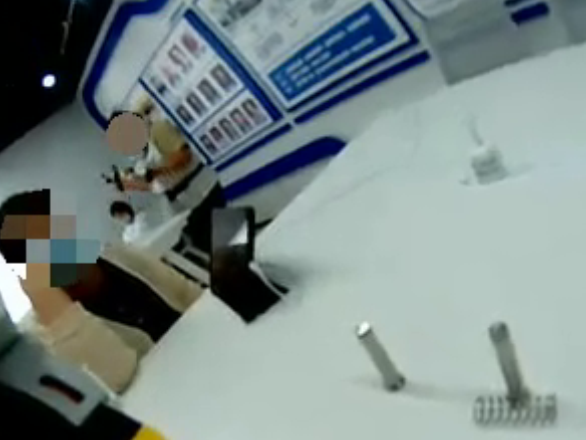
Quick one: depth of pixel 302,157? Report lengths in feet. Format: JSON
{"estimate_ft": 10.4}
Could you work out the distance between pixel 414,240 and pixel 542,296? Report lengths in feet. Format: JSON
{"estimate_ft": 0.7}
Is the distance from the camera to pixel 163,19 greater than the distance to pixel 526,197? Format: JSON
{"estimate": true}
Which object has the greater depth, pixel 209,77 or pixel 414,240? Format: JSON
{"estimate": "pixel 209,77"}
How far away does pixel 211,57 sit from the point where this was shot? Report lengths in feet. Format: JSON
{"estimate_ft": 9.7}
